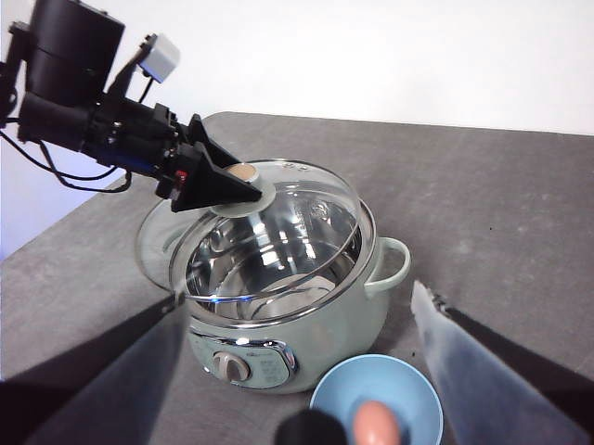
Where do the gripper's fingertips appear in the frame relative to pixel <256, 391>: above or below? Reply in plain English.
The gripper's fingertips appear above pixel <256, 391> in the frame.
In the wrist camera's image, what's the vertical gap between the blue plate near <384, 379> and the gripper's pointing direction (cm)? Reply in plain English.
You need 23.1 centimeters down.
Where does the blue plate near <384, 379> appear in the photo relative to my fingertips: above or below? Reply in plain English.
In the photo, the blue plate near <384, 379> is below the fingertips.
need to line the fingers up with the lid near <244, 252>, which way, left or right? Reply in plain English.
My answer: left.
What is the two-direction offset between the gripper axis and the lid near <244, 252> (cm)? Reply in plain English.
Shift 7.5 centimeters left and 15.7 centimeters down.
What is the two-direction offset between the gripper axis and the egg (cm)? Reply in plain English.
Approximately 6.5 centimeters right and 24.0 centimeters down.
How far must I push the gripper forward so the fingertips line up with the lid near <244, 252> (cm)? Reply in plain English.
Approximately 36.5 centimeters.
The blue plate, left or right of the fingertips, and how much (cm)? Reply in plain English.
Something like 8.2 centimeters right.
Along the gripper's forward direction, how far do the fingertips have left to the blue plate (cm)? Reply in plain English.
I'd say 22.2 centimeters.
